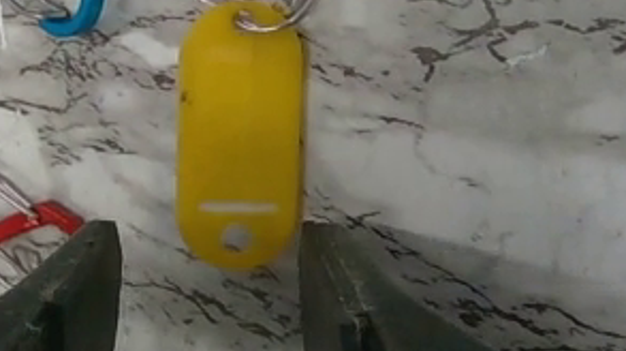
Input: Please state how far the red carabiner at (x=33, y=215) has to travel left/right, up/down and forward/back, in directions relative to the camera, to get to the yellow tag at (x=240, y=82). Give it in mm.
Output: right by 45, up by 27 and back by 33
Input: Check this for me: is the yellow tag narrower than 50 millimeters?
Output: yes
